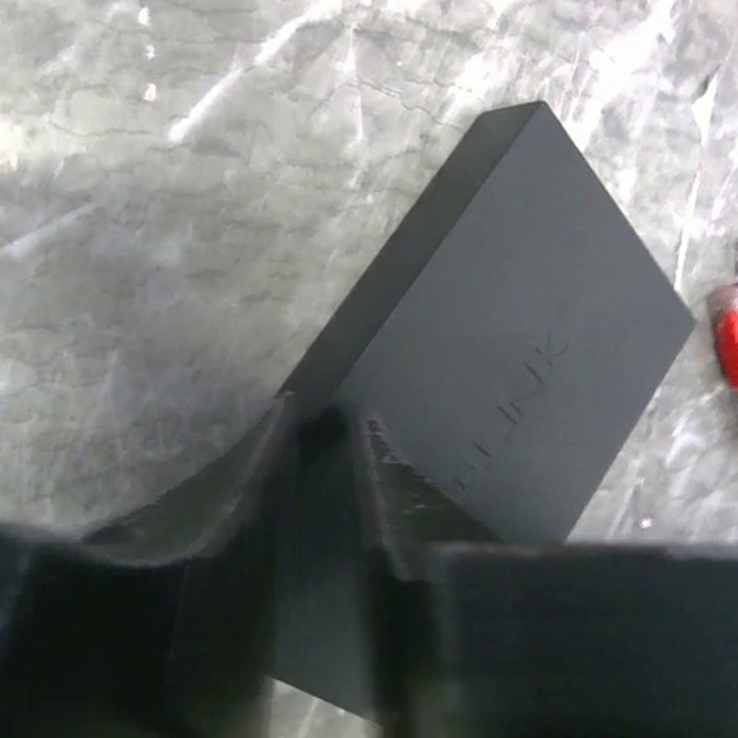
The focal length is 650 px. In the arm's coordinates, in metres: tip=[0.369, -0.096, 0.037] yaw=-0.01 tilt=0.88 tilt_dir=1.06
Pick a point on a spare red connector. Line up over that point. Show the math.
Spare red connector: pixel (732, 333)
Spot straight below the gripper: (316, 418)
Gap right in the image ≈ 0.190 m
Gap up in the image ≈ 0.008 m
Image right, in the arm's axes = (cos(yaw), sin(yaw)) = (cos(-0.01), sin(-0.01)) = (1.000, -0.010)
Image up, in the arm's axes = (-sin(yaw), cos(yaw)) = (0.010, 1.000)
Move = gap right × image right + gap up × image up = 0.190 × (1.000, -0.010) + 0.008 × (0.010, 1.000) = (0.190, 0.006) m
New position = tip + move = (0.369, -0.096) + (0.190, 0.006) = (0.559, -0.090) m
Distance to move = √(0.190² + 0.006²) = 0.190 m
Lined up before moving (within 0.02 m)? 0.190 ≥ 0.02, so no
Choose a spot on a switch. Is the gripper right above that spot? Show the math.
Switch: pixel (517, 325)
Spot straight below the gripper: (316, 418)
Gap right in the image ≈ 0.059 m
Gap up in the image ≈ 0.020 m
Image right, in the arm's axes = (cos(yaw), sin(yaw)) = (cos(-0.01), sin(-0.01)) = (1.000, -0.010)
Image up, in the arm's axes = (-sin(yaw), cos(yaw)) = (0.010, 1.000)
Move = gap right × image right + gap up × image up = 0.059 × (1.000, -0.010) + 0.020 × (0.010, 1.000) = (0.059, 0.019) m
New position = tip + move = (0.369, -0.096) + (0.059, 0.019) = (0.428, -0.077) m
Distance to move = √(0.059² + 0.019²) = 0.062 m
Lined up (within 0.02 m)? 0.062 ≥ 0.02, so no
